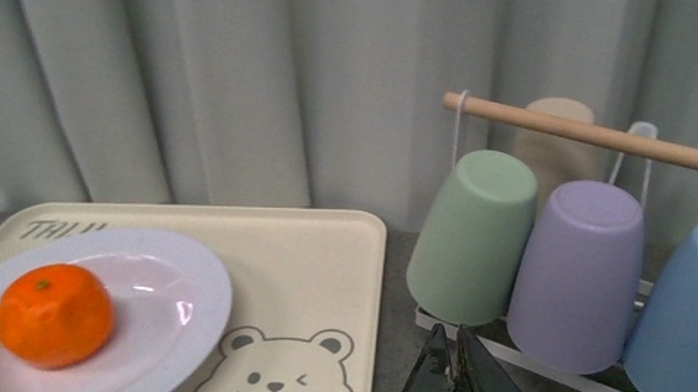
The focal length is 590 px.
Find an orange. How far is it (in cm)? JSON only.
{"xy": [54, 318], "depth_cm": 40.1}
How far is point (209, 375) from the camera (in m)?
0.432
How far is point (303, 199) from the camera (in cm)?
60.0
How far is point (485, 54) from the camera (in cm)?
50.4
